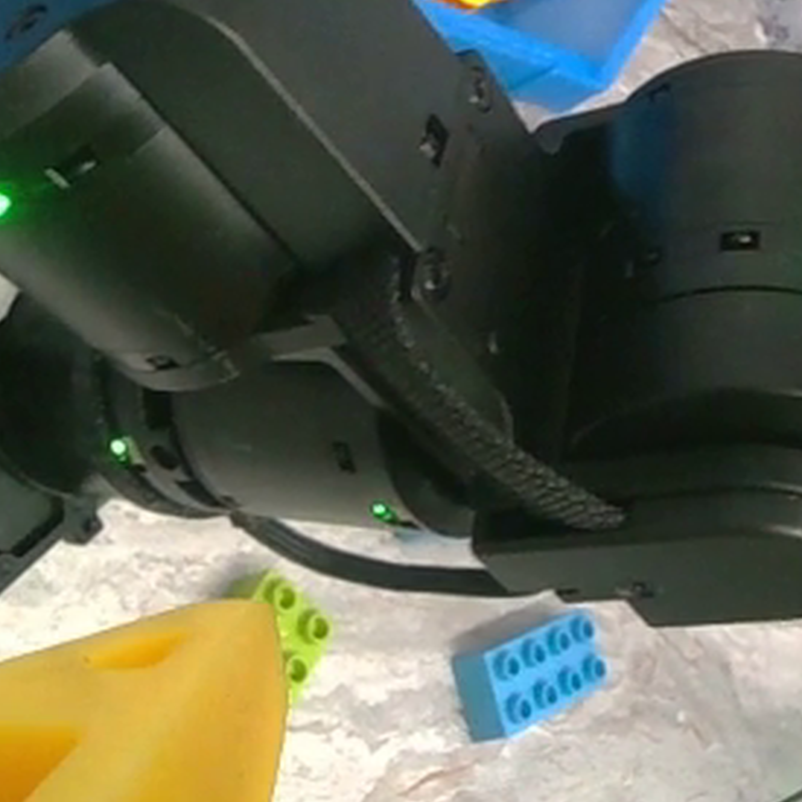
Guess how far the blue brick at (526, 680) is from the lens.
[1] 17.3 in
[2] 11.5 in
1
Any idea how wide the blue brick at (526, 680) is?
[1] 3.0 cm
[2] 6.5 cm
1
